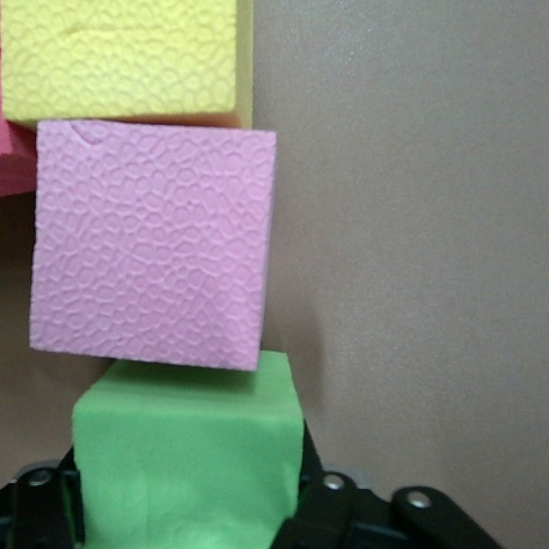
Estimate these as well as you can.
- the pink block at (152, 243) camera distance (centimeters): 11.4
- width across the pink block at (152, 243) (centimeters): 6.0
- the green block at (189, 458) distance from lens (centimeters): 11.4
